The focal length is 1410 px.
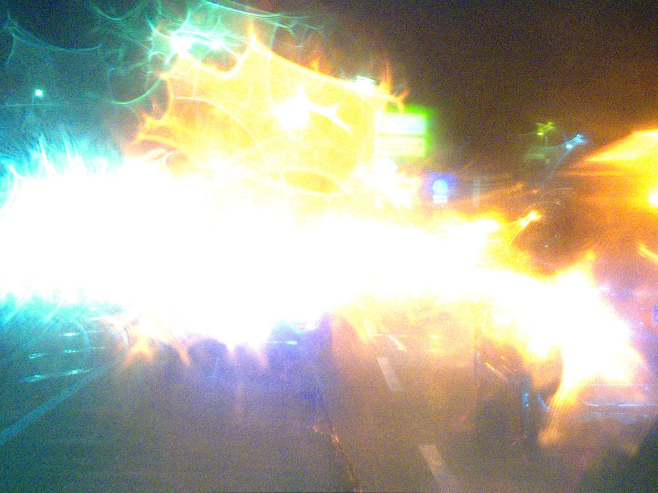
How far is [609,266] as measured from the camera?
26.7 feet

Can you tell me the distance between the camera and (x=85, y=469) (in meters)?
8.47

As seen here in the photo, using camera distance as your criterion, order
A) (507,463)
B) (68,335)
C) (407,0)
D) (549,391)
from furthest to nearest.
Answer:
(407,0) > (68,335) > (507,463) > (549,391)

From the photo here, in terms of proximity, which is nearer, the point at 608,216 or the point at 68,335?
the point at 608,216

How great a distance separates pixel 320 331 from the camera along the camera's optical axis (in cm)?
1446

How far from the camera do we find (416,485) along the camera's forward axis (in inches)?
326

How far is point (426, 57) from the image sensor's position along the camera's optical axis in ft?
202

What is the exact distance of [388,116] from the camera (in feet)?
203

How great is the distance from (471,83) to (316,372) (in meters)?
48.2

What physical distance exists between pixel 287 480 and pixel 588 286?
6.79ft

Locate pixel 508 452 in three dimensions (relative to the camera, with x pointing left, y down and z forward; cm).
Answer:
(-118, 135, 933)

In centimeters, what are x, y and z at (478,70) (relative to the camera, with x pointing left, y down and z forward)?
(-652, -762, 6142)

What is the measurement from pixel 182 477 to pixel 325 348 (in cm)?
617

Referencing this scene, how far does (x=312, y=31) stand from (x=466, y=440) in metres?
52.6

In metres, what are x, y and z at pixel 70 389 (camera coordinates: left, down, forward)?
(2.31, 1.27, 12.54)

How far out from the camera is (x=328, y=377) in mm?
14357

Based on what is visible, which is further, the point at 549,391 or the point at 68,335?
the point at 68,335

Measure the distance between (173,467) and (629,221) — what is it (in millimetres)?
3098

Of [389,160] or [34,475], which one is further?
[389,160]

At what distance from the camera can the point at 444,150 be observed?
61.9 metres

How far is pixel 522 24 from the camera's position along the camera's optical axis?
201 feet

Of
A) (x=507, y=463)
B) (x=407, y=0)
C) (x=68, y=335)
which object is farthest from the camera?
(x=407, y=0)

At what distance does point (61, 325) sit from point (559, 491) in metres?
12.4
